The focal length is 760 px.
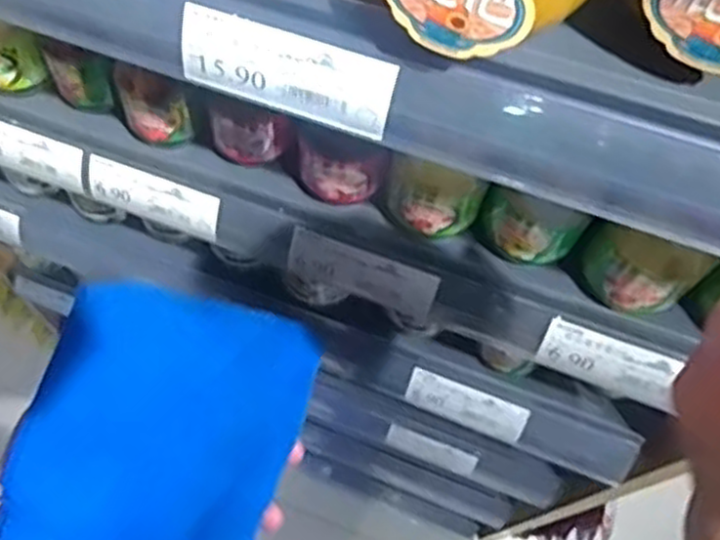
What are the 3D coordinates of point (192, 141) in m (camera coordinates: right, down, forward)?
(-0.116, -0.090, 0.509)

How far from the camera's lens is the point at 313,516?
141.4 cm

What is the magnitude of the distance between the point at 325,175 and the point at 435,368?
260 millimetres

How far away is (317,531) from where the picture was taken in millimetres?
1415

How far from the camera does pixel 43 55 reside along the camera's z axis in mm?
480

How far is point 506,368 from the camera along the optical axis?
0.654 metres

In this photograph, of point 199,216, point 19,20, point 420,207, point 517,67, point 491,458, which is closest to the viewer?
point 517,67

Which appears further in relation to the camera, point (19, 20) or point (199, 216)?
point (199, 216)

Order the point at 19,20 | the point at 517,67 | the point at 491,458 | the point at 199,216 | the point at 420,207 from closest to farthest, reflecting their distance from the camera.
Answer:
the point at 517,67 < the point at 19,20 < the point at 420,207 < the point at 199,216 < the point at 491,458

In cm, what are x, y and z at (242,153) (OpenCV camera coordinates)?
(-7.7, -7.7, 48.4)

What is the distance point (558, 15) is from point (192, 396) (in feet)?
0.813

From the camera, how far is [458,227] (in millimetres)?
480

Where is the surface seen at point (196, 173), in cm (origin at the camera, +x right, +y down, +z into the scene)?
(-11.3, -6.7, 51.2)

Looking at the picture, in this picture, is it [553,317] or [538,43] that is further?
[553,317]

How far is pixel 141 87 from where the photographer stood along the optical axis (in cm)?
45.3

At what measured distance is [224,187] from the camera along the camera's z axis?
510 mm

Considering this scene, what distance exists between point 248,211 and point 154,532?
8.31 inches

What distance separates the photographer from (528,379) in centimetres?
65.7

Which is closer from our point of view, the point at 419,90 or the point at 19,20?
the point at 419,90

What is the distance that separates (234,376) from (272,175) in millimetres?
166

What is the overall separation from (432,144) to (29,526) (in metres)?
0.251

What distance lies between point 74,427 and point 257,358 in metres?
0.094

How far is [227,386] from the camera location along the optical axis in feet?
1.285
